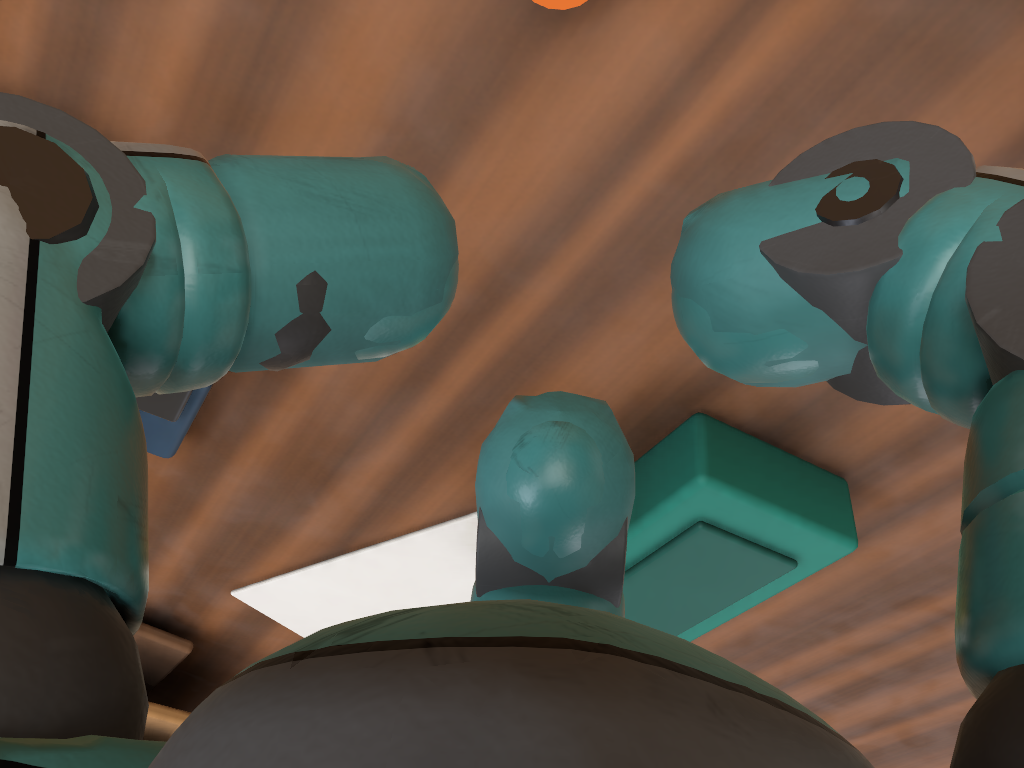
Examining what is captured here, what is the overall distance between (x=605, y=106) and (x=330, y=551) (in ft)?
0.941

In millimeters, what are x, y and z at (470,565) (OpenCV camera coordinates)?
(-21, 90, 469)

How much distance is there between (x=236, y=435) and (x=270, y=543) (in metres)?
0.089

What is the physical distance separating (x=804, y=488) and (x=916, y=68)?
17.3cm

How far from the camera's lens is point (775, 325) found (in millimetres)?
95

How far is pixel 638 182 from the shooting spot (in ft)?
0.952

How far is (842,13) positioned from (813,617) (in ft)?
1.086

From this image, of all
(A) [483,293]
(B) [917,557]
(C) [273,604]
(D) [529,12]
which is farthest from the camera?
(C) [273,604]

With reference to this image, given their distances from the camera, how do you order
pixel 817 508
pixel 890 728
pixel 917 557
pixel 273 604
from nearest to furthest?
pixel 817 508, pixel 917 557, pixel 273 604, pixel 890 728

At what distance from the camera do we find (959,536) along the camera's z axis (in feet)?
1.379

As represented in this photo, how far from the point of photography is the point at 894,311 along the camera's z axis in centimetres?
8.5

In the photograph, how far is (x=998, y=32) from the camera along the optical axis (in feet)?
0.805

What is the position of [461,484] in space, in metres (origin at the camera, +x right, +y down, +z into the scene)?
(-0.022, 0.045, 0.421)

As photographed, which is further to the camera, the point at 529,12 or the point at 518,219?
the point at 518,219

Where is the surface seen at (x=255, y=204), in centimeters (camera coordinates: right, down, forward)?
(-2.4, -1.7, 8.9)

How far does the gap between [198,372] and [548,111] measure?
0.205 meters

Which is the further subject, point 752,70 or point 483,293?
point 483,293

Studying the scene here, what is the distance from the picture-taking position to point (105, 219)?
7.8cm

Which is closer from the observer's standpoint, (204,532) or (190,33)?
(190,33)

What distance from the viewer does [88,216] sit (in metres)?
0.076

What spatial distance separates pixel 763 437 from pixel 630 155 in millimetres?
146

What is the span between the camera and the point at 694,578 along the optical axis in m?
0.390

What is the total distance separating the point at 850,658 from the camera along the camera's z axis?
1.698ft
